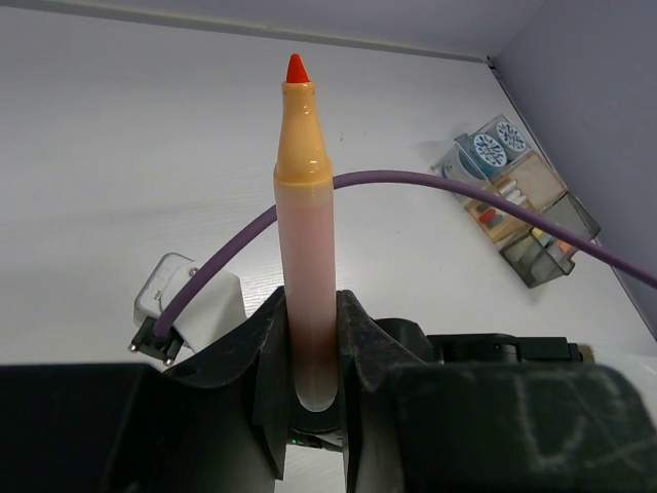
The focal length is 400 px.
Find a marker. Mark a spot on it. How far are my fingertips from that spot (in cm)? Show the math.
Where the fingertips would meet: at (315, 296), depth ~ 14.9 cm
Marker: at (304, 168), depth ~ 9.4 cm
Forward = object depth - fingertip depth = 9.4 - 14.9 = -5.5 cm
Right of the fingertips ~ 0.0 cm
Down from the fingertips ~ -3.6 cm
Total distance = sqrt(forward**2 + right**2 + down**2) = sqrt((-5.5)**2 + 0.0**2 + (-3.6)**2) = 6.6 cm
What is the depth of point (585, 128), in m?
0.77
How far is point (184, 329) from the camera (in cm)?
19.9
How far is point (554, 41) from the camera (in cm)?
78.8
